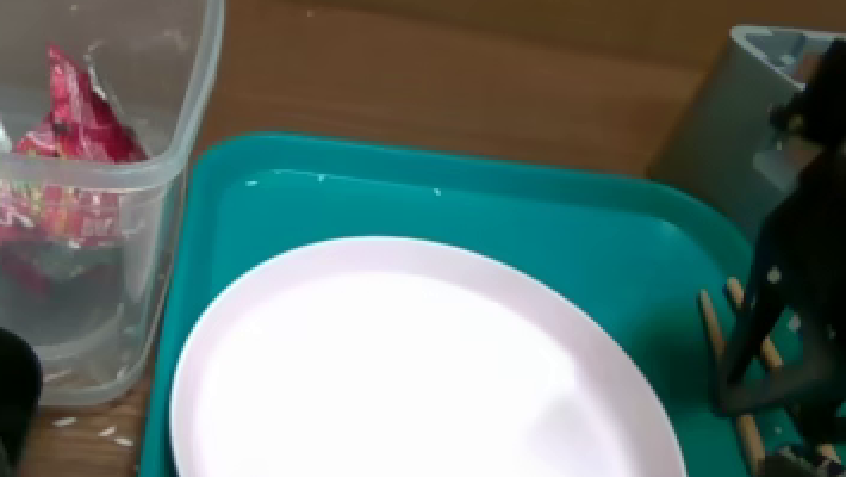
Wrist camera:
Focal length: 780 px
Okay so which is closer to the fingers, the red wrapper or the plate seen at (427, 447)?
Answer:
the red wrapper
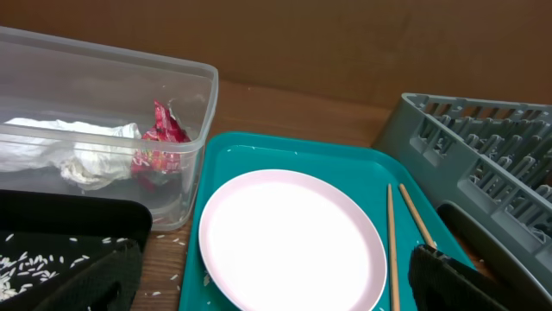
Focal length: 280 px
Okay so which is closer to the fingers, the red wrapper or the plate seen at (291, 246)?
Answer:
the red wrapper
